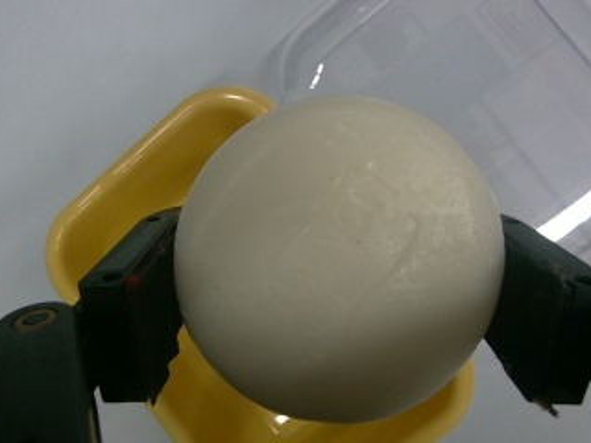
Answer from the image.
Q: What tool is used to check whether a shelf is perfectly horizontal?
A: A spirit level
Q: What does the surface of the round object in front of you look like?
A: It is mostly smooth, with a few faint scuffs and small marks.
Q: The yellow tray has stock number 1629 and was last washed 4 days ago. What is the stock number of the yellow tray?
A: 1629
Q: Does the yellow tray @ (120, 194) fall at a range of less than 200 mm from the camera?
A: Yes
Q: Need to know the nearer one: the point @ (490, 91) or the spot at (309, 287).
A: The spot at (309, 287)
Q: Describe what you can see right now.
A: A pale round object sits between my dark gripper fingers, above a yellow tray and beside a clear plastic container on a light grey surface.
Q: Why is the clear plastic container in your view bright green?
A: The clear plastic container isn't green; it is transparent and colourless.
